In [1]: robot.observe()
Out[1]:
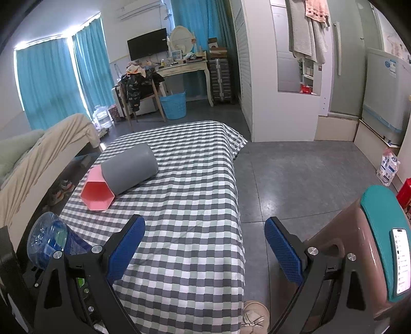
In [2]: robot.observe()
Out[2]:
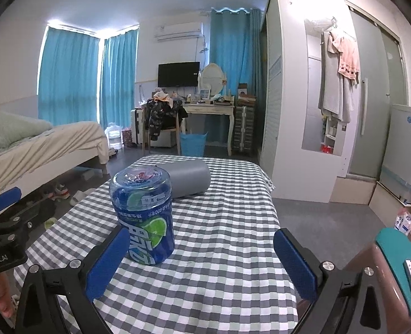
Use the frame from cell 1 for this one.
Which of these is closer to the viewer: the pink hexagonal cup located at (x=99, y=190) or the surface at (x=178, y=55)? pink hexagonal cup located at (x=99, y=190)
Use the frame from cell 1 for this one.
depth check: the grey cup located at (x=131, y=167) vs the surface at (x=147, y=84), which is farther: surface at (x=147, y=84)
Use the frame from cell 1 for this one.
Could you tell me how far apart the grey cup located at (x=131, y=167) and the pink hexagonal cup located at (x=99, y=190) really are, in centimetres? 7.8
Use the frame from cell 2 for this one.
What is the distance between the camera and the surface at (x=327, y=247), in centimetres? 77.5
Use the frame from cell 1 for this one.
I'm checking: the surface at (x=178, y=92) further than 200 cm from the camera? yes
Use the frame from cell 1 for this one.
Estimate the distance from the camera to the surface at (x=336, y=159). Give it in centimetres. 98.6
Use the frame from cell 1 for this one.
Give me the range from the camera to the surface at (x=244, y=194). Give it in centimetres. 89.2
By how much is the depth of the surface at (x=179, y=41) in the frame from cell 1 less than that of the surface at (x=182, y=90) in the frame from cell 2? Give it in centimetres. 84.9
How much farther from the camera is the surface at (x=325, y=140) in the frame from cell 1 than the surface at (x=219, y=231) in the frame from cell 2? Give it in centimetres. 95.1
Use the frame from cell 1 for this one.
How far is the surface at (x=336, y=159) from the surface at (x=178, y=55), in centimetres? 245.0
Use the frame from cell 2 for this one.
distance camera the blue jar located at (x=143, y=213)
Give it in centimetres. 15.4
